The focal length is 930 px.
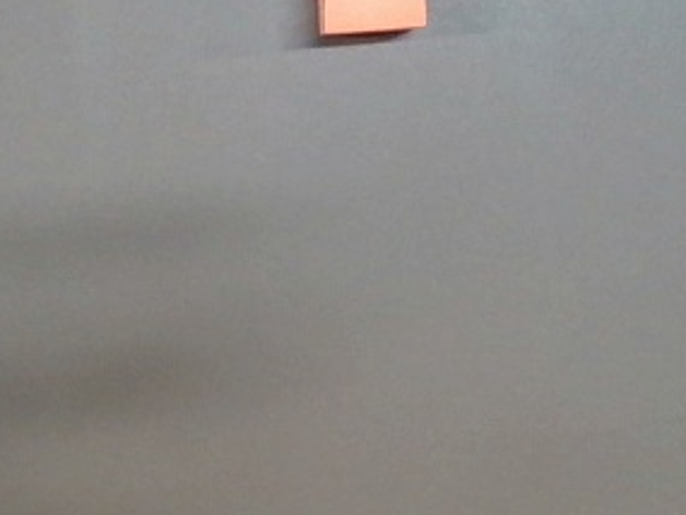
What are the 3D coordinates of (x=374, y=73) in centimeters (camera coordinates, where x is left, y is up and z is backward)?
(-1.9, 11.8, -60.2)

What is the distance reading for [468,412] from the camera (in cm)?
65.1

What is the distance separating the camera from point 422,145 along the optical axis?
24.14 inches

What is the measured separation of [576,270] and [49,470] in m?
0.387

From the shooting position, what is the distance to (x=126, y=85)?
59.2 centimetres

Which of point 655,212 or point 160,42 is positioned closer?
point 160,42

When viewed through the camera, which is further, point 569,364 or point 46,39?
point 569,364

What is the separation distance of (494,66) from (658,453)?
29.2 cm

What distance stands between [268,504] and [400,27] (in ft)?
1.102

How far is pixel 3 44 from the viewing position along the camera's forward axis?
1.905 feet

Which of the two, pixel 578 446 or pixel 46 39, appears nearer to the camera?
pixel 46 39

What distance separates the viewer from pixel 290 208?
0.615 meters

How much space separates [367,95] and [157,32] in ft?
0.459

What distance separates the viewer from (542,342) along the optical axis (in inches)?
25.38

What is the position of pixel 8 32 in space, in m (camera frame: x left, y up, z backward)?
(0.214, 0.144, -0.580)

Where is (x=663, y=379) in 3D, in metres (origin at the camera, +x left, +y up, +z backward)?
(-0.217, -0.083, -0.655)

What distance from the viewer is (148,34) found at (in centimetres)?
58.7

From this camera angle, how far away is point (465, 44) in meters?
0.603

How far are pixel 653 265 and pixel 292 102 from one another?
26.3cm

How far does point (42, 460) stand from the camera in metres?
0.636

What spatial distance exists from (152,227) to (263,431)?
16.1cm
